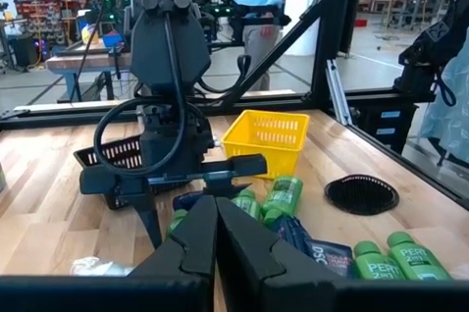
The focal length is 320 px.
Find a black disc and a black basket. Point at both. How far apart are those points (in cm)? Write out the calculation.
Black disc: at (363, 196), depth ≈ 41.0 cm
Black basket: at (121, 150), depth ≈ 48.9 cm
Difference in the image plane ≈ 33.6 cm
Depth difference = 48.9 − 41.0 = 7.9 cm
Straight-line distance = √(difference in the image plane² + depth difference²) = √(33.6² + 7.9²) = 34.5 cm
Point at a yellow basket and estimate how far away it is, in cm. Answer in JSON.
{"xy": [267, 133], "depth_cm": 56.9}
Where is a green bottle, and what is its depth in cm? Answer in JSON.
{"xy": [419, 265], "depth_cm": 27.7}
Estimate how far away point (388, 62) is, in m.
3.890
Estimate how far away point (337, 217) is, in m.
0.382
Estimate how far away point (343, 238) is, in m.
0.348
